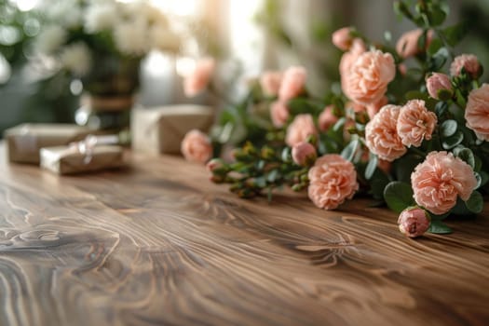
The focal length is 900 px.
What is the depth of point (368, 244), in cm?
86.2
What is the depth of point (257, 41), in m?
1.51
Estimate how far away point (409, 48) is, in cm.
106.7
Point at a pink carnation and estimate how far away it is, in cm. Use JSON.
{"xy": [441, 182], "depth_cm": 86.8}
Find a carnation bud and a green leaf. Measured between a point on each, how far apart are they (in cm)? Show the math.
Carnation bud: pixel (414, 222), depth: about 86.6 cm
Green leaf: pixel (399, 196), depth: about 92.7 cm
Offset across the image: about 2.3 cm
Depth offset = 92.7 - 86.6 = 6.1 cm
Distance = sqrt(offset across the image^2 + depth offset^2) = sqrt(2.3^2 + 6.1^2) = 6.5 cm
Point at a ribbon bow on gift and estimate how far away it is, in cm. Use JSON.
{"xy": [91, 145], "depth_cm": 118.6}
